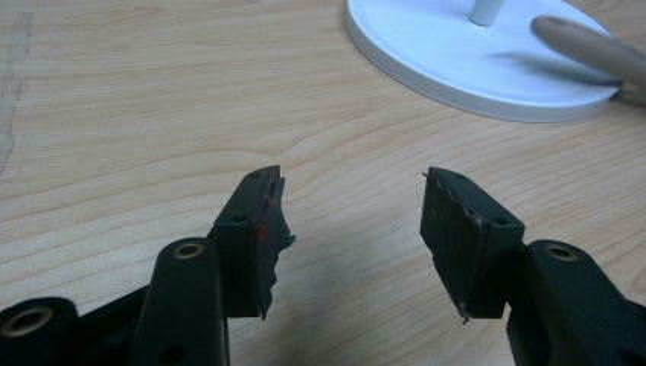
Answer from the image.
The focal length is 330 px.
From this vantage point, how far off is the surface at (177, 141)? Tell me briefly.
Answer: About 168 mm from the camera.
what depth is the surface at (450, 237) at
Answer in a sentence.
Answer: It's 85 mm away.
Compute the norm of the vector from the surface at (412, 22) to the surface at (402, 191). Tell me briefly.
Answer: roughly 146 mm
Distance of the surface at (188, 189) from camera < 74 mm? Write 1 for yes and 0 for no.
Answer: 0
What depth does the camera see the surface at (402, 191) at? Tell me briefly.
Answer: Roughly 162 mm from the viewpoint.
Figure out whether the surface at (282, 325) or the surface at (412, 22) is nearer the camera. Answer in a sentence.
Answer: The surface at (282, 325) is in front.
